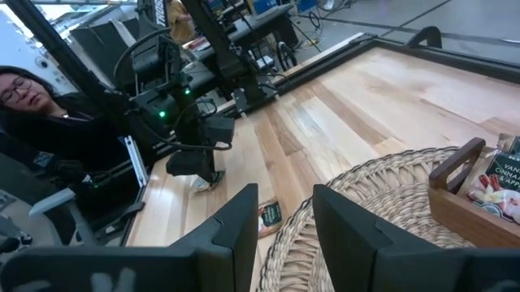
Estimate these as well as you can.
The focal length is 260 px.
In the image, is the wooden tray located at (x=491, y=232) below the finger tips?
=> Yes.
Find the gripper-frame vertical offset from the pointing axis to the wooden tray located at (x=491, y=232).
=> It's 88 mm down in the gripper's frame.
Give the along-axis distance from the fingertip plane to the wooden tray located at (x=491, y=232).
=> Estimated 85 mm.
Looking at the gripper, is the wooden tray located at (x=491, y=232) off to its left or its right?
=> Easy: right.
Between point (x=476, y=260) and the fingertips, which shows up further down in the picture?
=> Point (x=476, y=260) is further down in the picture.
